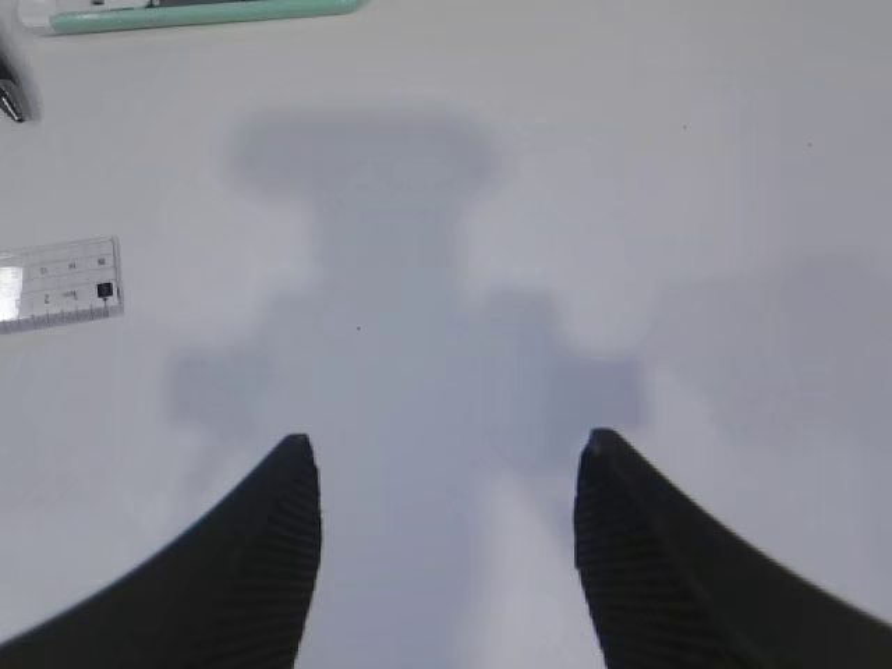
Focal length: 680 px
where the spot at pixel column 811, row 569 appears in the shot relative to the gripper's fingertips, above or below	below
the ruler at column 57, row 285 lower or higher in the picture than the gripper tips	higher
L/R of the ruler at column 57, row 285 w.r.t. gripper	left
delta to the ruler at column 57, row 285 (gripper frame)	left by 13.7 cm, then down by 2.2 cm, then forward by 13.5 cm
